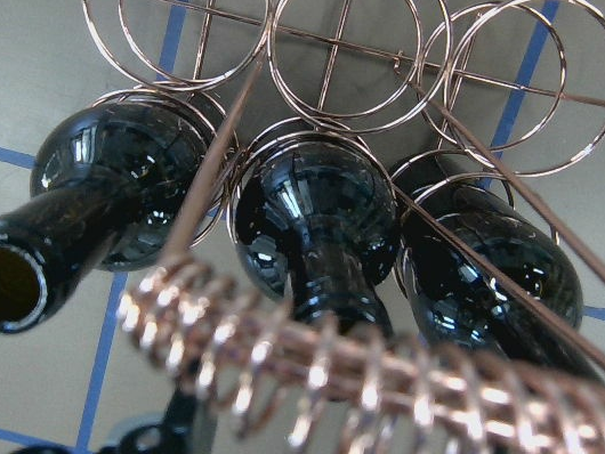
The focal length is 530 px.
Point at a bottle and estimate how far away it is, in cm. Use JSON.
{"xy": [115, 168], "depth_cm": 19.0}
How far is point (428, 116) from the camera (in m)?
0.364
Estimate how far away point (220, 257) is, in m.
0.397
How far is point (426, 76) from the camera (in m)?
0.361
